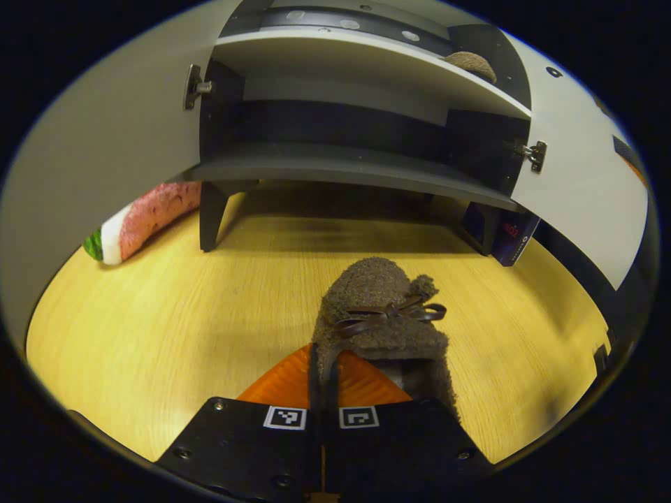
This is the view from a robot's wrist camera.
How far is the point at 404,330 from me, looking through this camera? Round it. Write numbers in words.
twelve centimetres

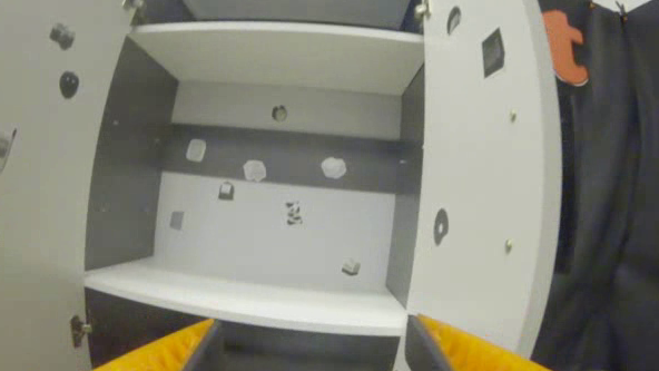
How far is the point at 344,280 from me, looking through this camera? Round it. Write numbers in words.
sixty-nine centimetres

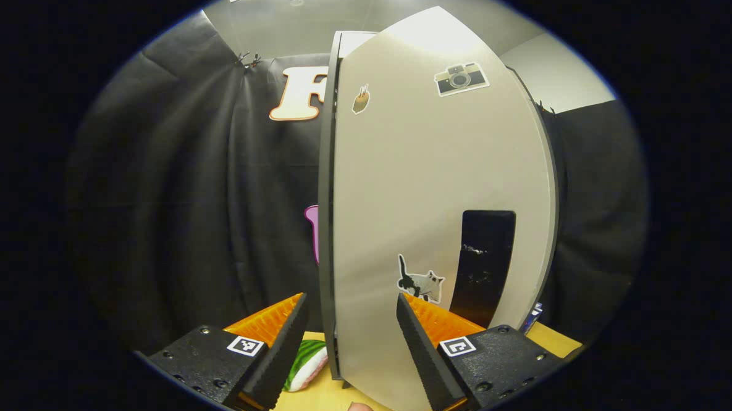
How far is the point at 287,158 from me, looking through this camera? Round it. Write numbers in words.
fifty-nine centimetres

